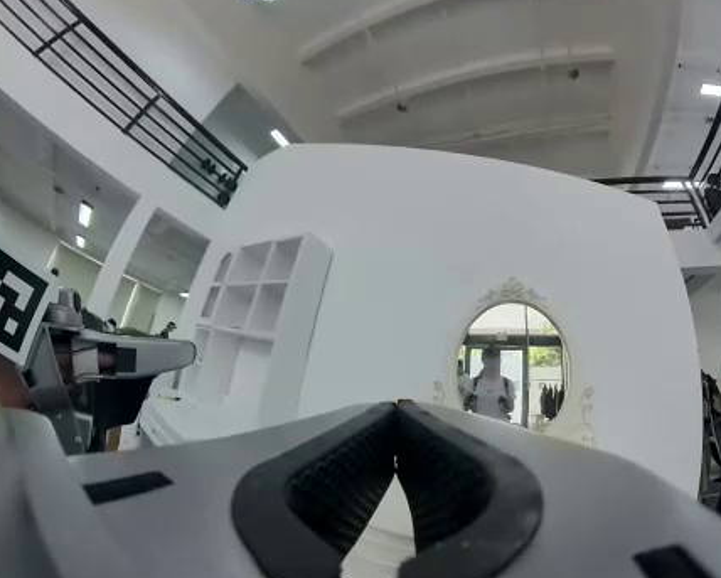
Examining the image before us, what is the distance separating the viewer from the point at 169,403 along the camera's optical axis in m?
1.232

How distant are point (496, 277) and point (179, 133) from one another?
4342mm

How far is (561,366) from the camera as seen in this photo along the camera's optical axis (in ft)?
2.585

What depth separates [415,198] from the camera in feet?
4.878

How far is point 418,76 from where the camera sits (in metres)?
3.726

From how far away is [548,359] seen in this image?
828mm

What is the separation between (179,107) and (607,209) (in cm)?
480.8

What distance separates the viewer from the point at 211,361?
1612mm

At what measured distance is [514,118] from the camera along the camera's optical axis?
3.687 meters

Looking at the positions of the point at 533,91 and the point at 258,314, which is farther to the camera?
the point at 533,91

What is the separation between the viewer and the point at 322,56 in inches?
147.35

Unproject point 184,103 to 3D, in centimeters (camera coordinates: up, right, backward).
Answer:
(264.4, -266.2, -288.1)

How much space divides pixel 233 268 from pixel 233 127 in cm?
362.6

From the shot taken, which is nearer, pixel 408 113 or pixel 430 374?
pixel 430 374

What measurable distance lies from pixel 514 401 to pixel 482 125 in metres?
5.147

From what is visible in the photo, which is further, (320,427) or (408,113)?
(408,113)

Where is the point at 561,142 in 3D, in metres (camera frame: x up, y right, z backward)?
(2.892, 3.895, -3.642)

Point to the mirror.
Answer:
(511, 358)
